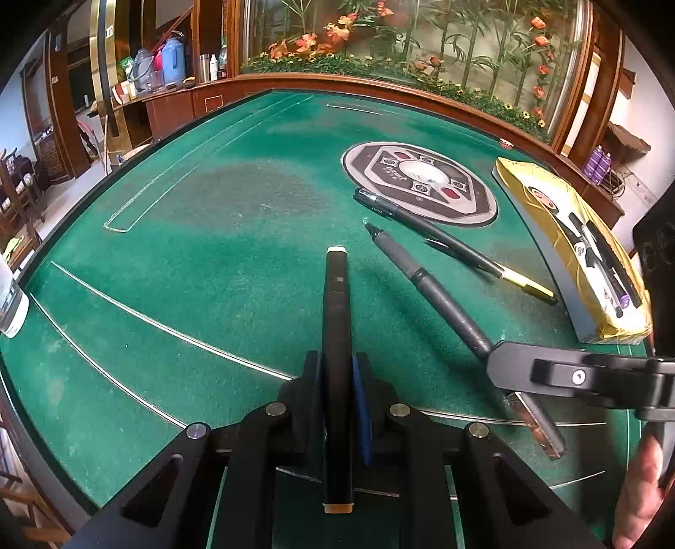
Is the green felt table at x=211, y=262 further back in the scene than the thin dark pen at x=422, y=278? Yes
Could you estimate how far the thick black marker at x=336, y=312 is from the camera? The thick black marker at x=336, y=312 is at a depth of 13.8 cm.
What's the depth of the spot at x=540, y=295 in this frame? The range from the camera to the spot at x=540, y=295 is 17.2 cm.
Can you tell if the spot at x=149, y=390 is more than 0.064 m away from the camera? Yes
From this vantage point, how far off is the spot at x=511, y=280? From where the picture was taken, the spot at x=511, y=280 is about 17.4 cm away.
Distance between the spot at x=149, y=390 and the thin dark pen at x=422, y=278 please The vector from the spot at x=149, y=390 to the thin dark pen at x=422, y=278 has a length of 15.2 cm.
